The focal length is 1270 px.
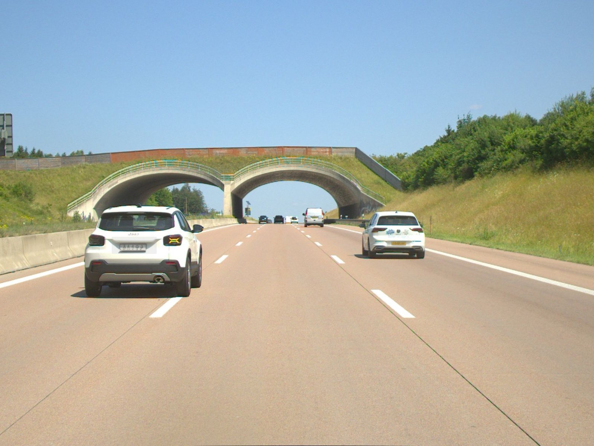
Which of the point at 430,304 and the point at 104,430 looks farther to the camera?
the point at 430,304

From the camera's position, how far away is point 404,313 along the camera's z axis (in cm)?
1848

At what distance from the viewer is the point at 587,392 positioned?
10.6 m

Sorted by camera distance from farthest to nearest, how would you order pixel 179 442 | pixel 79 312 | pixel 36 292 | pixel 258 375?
pixel 36 292
pixel 79 312
pixel 258 375
pixel 179 442

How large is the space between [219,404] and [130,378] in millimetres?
1697

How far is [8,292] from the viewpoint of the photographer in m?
22.4

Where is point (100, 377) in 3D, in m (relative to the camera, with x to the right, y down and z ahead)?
(-1.76, 1.37, 11.36)

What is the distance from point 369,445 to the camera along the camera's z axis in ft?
26.8

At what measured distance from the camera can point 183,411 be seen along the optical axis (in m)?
9.48

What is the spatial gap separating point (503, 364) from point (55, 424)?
5.13m

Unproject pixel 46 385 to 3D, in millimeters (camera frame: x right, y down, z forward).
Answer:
(-2140, 1383, 10891)

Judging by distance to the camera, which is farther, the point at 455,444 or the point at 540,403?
the point at 540,403

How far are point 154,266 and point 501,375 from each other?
847 centimetres

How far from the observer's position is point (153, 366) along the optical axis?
480 inches

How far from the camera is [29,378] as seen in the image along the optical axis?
11.3 metres

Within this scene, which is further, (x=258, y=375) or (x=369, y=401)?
(x=258, y=375)

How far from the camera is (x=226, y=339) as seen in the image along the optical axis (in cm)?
1472

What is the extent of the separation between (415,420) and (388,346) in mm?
4950

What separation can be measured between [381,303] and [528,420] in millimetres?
11337

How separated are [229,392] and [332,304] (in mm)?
9532

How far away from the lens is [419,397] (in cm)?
1033

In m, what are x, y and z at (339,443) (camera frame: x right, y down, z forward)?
(0.28, 1.42, 8.25)

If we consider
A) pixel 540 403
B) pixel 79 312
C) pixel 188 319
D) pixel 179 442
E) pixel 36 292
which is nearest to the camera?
pixel 179 442
